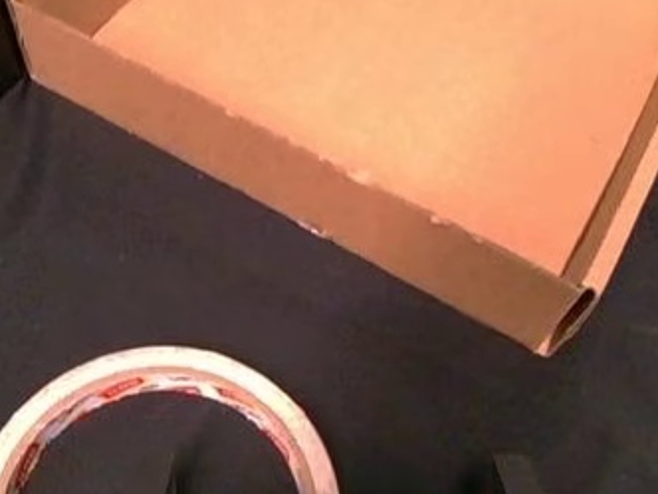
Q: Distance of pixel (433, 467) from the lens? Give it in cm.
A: Estimated at 21.2 cm.
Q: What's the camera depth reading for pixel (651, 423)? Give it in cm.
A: Its depth is about 22.4 cm.
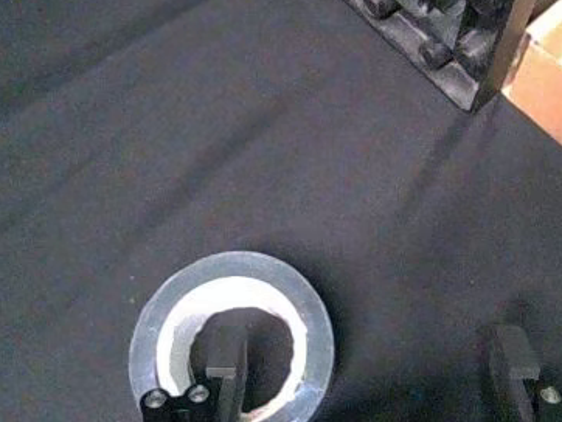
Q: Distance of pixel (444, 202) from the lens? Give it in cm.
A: Estimated at 21.4 cm.
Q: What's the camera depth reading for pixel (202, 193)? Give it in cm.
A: Its depth is about 22.8 cm.
